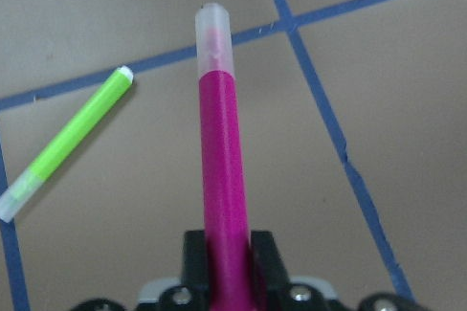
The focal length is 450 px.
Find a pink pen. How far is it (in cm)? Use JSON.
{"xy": [226, 225], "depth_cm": 14.1}
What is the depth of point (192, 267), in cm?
12.4
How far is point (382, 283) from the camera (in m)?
0.290
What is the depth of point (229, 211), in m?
0.144
